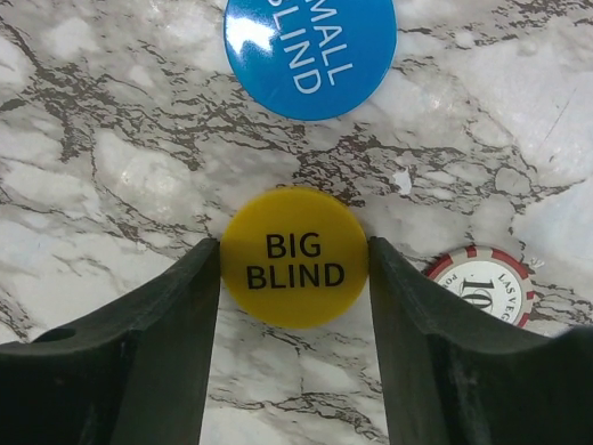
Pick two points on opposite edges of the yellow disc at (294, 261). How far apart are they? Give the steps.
True span ≈ 4.7 cm
Edge pixels: (294, 187), (294, 326)
Apparent span = 326 − 187 = 139 px
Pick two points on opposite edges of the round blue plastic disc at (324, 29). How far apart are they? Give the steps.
True span ≈ 4.9 cm
Edge pixels: (225, 29), (396, 29)
Apparent span = 396 − 225 = 171 px
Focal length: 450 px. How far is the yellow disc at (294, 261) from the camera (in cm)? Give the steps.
Depth = focal length × true span ÷ apparent span = 450 × 4.7 ÷ 139 = 15.2 cm
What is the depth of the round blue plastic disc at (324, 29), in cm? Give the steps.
Depth = focal length × true span ÷ apparent span = 450 × 4.9 ÷ 171 = 12.9 cm
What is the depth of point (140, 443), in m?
0.078
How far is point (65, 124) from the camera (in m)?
0.142
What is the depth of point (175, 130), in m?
0.142
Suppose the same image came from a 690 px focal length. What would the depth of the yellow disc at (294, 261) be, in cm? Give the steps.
Depth = focal length × true span ÷ apparent span = 690 × 4.7 ÷ 139 = 23.3 cm
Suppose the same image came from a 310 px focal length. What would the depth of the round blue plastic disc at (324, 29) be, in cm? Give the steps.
Depth = focal length × true span ÷ apparent span = 310 × 4.9 ÷ 171 = 8.9 cm
